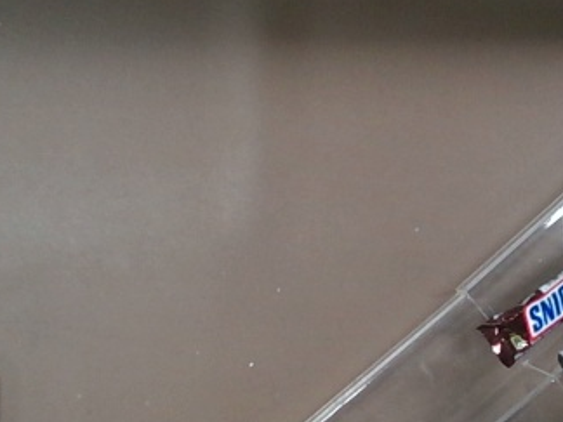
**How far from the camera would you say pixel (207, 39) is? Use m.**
The camera is 0.622 meters from pixel (207, 39).

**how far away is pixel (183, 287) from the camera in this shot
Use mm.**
594 millimeters, roughly.

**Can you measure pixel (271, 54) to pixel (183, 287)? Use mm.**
About 215 millimeters, straight-line.

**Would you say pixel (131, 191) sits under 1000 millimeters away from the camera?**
Yes

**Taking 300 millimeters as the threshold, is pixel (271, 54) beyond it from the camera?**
Yes

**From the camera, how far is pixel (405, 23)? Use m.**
Close to 0.615 meters.

